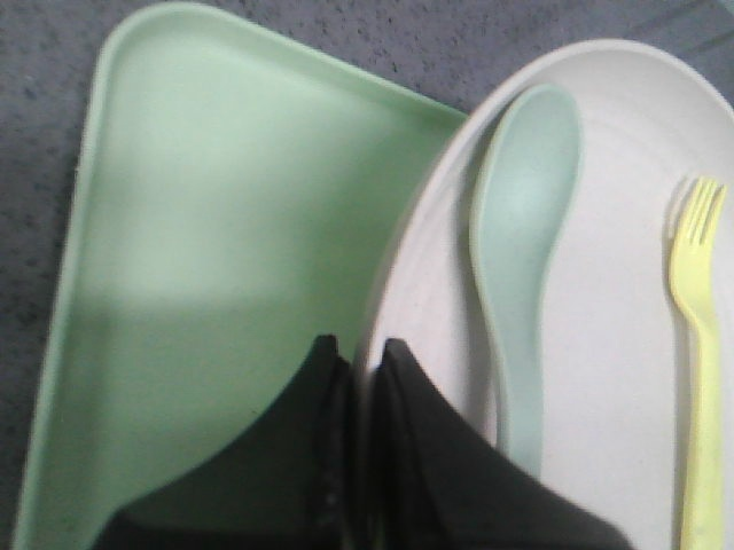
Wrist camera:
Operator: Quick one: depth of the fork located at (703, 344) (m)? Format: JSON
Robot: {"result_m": 0.226}
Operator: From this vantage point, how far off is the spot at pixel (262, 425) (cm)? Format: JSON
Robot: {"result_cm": 8.4}
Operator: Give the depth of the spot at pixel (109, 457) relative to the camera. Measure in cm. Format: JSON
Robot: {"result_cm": 14.9}
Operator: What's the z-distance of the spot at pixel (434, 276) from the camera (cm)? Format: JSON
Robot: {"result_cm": 15.8}
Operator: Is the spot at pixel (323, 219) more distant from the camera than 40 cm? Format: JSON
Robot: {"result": false}
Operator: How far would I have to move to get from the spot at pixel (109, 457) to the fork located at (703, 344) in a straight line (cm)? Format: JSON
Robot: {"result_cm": 21.6}
